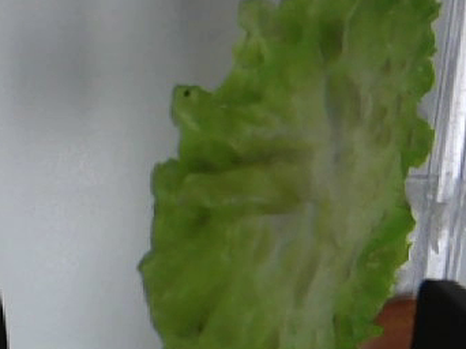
Along the gripper's own axes, the lettuce is offset from the fingertips by 21 mm to the right, 11 mm up and 32 mm forward.
